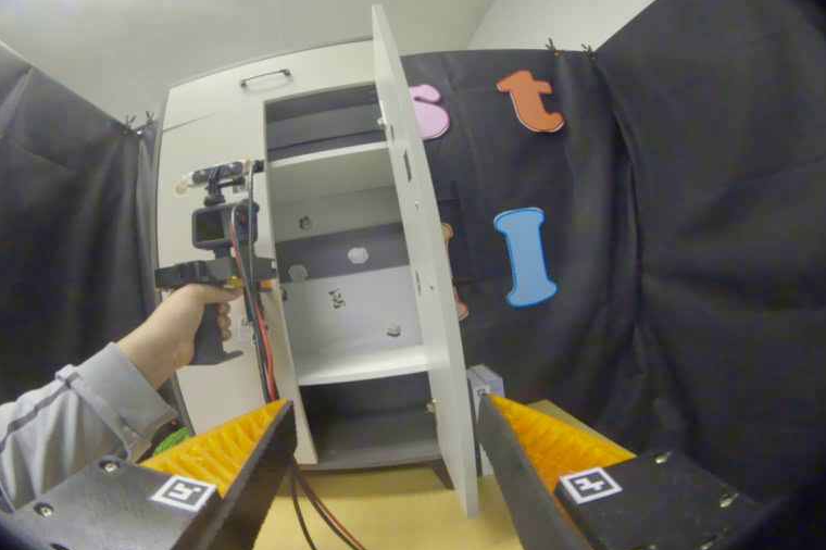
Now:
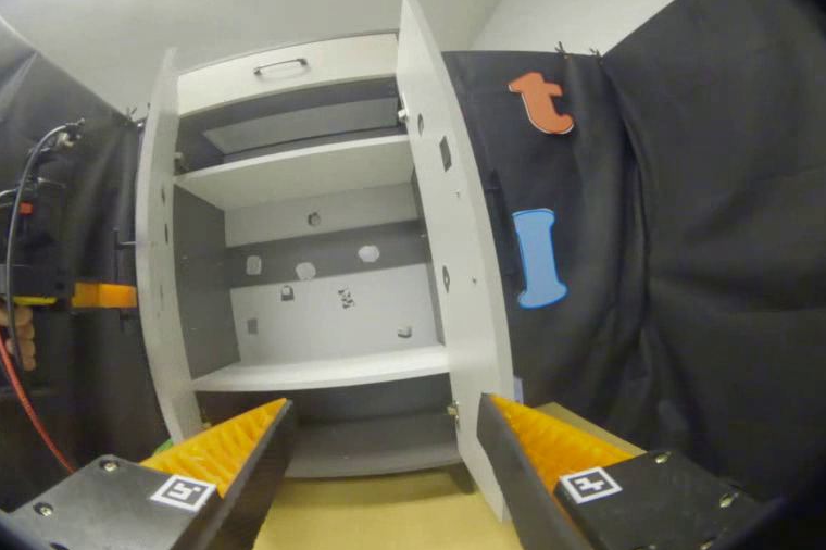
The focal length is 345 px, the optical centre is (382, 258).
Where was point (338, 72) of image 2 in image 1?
[320, 81]
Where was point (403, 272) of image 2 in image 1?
[392, 273]
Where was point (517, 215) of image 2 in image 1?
[504, 215]
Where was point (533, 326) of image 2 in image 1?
[522, 325]
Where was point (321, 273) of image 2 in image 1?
[312, 274]
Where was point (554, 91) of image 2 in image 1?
[544, 89]
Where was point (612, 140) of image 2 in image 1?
[603, 137]
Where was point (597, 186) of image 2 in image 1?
[587, 184]
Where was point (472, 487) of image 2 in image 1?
[450, 481]
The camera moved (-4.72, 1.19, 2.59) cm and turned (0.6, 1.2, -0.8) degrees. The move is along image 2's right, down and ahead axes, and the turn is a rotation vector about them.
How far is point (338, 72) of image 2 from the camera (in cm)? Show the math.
Same point in image 1: (320, 81)
Lens distortion: too large to triangulate
Depth by eye ≈ 58.0 cm
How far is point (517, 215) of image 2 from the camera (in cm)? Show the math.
Same point in image 1: (504, 215)
Lens distortion: too large to triangulate
Depth by eye ≈ 91.5 cm
